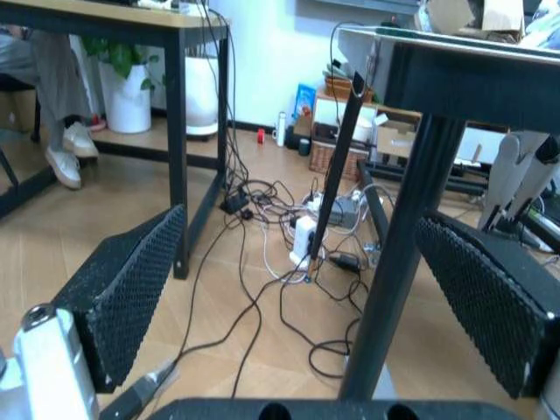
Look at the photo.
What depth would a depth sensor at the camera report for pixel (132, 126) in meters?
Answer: ~2.27 meters
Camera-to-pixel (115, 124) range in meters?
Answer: ~2.25 meters
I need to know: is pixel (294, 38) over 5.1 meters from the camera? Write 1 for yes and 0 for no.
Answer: 0
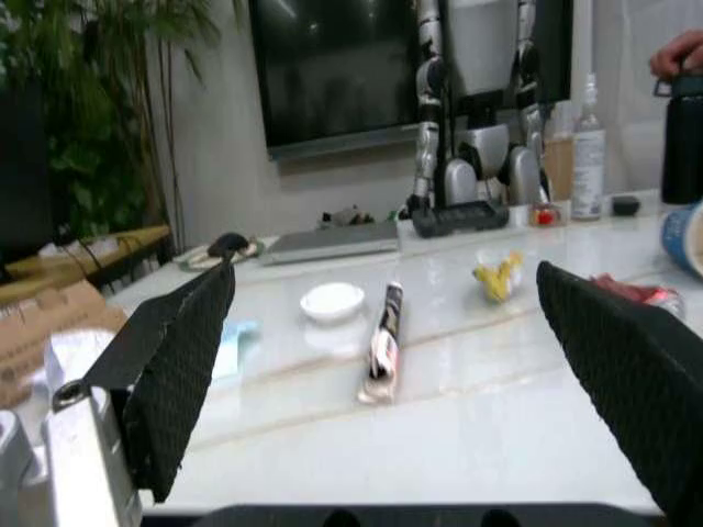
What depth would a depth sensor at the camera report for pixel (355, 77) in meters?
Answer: ~2.36 meters
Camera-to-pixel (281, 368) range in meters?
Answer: ~0.41 meters
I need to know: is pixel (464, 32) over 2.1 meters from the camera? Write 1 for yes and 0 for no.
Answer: 0
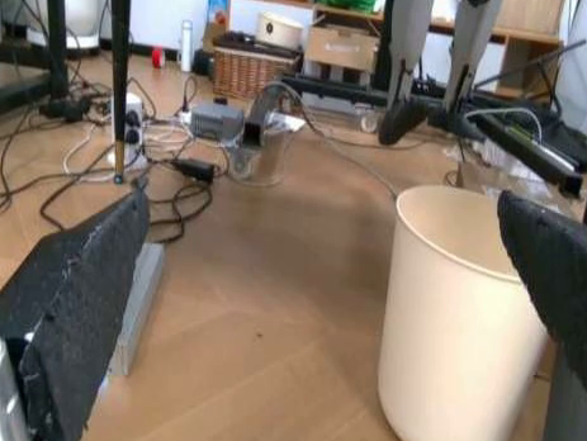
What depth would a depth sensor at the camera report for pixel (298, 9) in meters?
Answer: ~2.20 meters
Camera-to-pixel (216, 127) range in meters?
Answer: ~1.52 meters
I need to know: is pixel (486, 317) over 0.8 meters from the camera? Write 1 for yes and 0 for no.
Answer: 0
